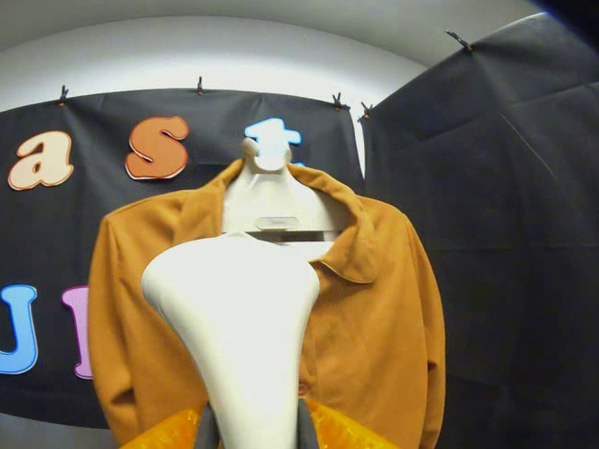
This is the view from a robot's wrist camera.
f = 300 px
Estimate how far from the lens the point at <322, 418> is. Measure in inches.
4.1 in, roughly.
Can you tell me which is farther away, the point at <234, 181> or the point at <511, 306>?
My answer is the point at <511, 306>.
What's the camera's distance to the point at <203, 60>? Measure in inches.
44.7 in or so.
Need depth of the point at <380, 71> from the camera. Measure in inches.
Around 65.2 in.
